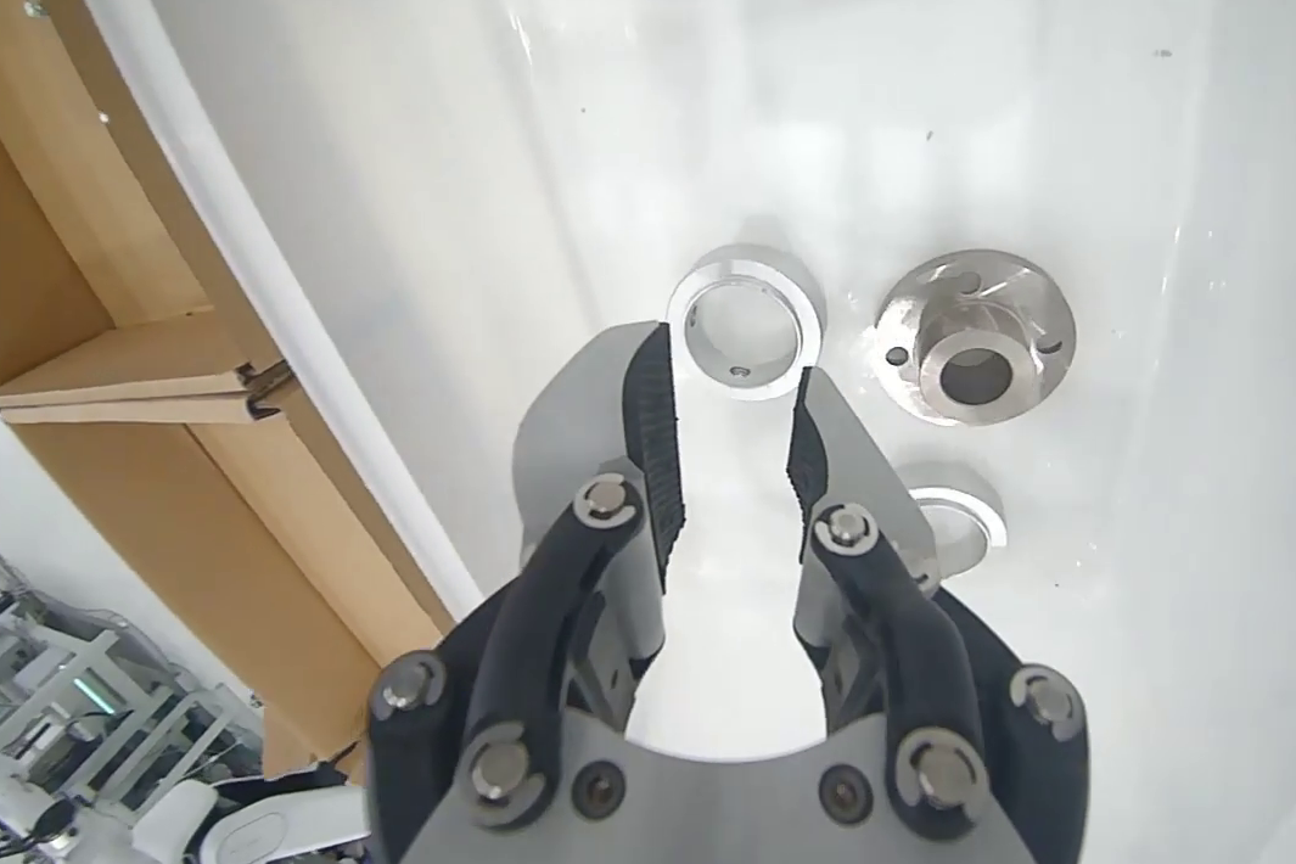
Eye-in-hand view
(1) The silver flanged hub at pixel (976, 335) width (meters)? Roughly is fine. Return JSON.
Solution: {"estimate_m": 0.05}
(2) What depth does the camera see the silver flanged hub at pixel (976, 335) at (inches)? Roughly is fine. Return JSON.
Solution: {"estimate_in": 6}
